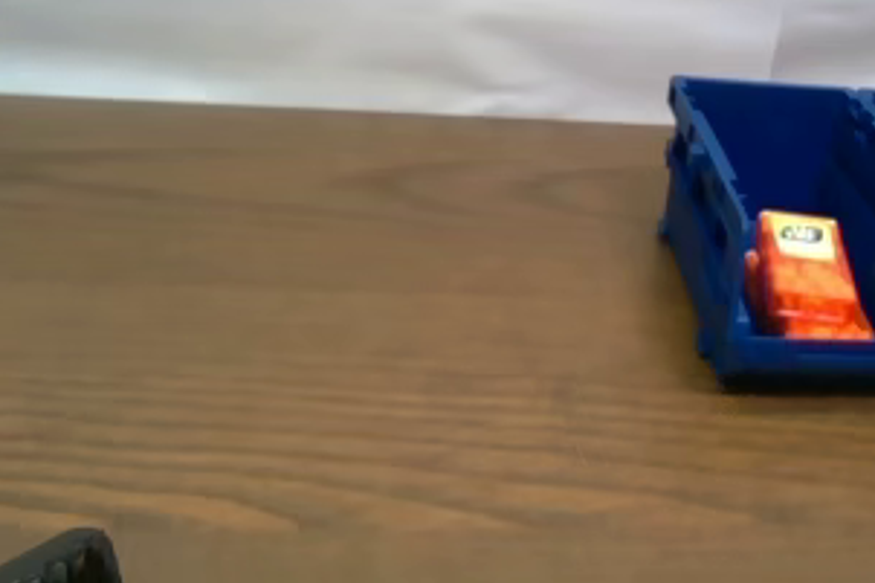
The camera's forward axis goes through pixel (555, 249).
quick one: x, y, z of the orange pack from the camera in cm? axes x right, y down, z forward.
10.2, 1.2, 39.6
